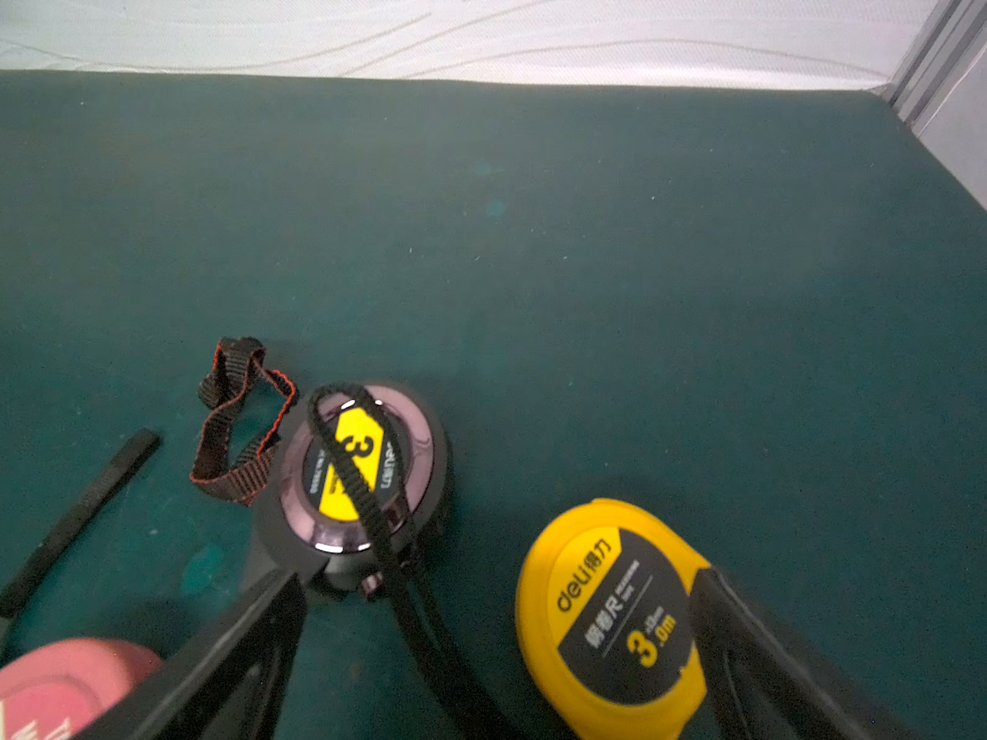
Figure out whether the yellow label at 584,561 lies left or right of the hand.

Hmm, right.

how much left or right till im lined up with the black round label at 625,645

About 3.5 cm to the right.

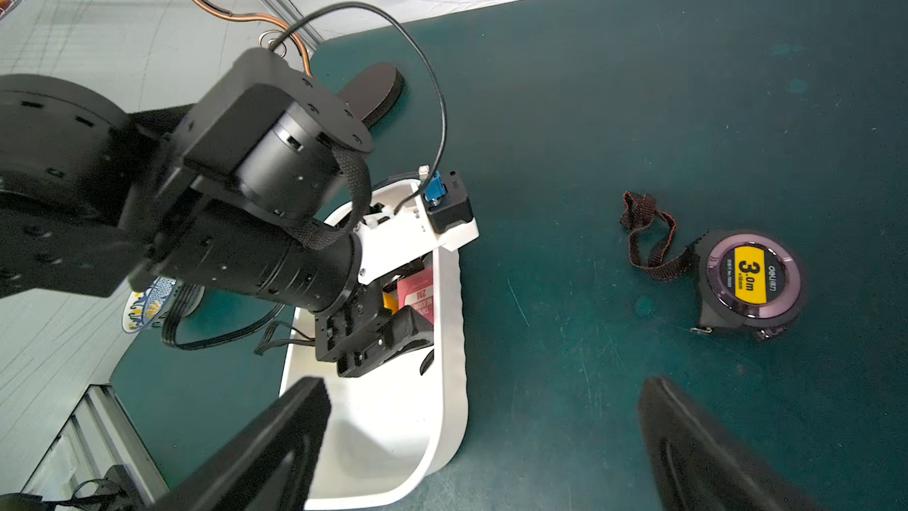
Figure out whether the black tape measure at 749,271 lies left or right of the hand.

Hmm, right.

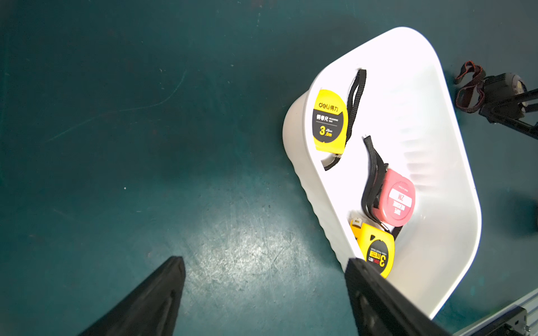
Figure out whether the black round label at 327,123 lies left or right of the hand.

Hmm, right.

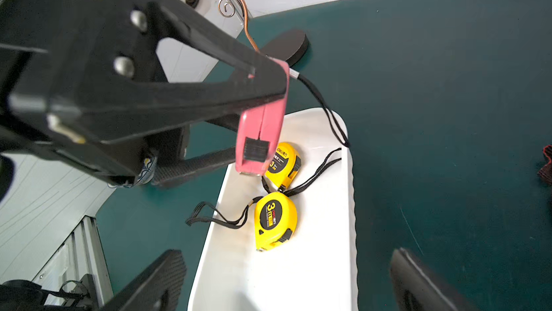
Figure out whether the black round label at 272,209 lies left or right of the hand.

Hmm, left.

